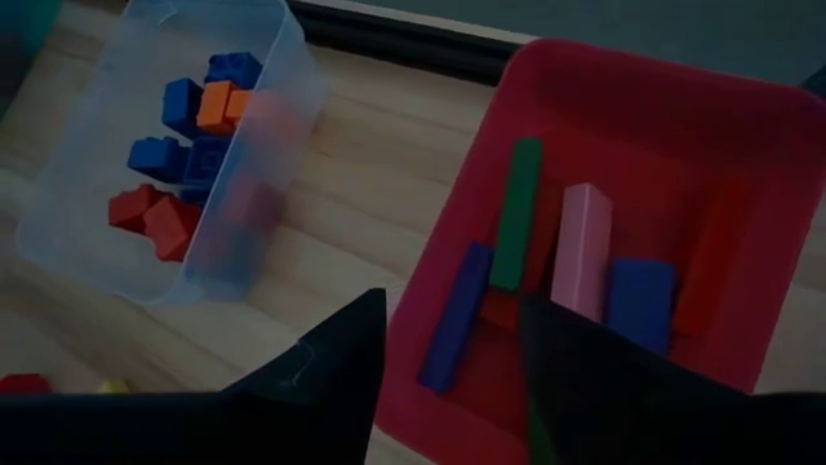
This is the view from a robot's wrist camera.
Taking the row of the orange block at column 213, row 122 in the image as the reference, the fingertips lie below it.
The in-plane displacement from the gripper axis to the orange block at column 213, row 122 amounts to 14.3 centimeters left and 2.9 centimeters up.
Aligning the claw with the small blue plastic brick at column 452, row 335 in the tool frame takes 0.6 centimeters right and 6.1 centimeters down.
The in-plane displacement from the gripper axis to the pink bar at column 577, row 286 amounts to 6.1 centimeters right and 3.2 centimeters down.
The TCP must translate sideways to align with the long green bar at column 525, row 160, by 4.1 centimeters right.
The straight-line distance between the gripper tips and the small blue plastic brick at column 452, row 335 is 9.8 centimeters.
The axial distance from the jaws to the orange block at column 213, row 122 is 18.0 centimeters.
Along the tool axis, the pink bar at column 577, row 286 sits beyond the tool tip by 7.1 centimeters.
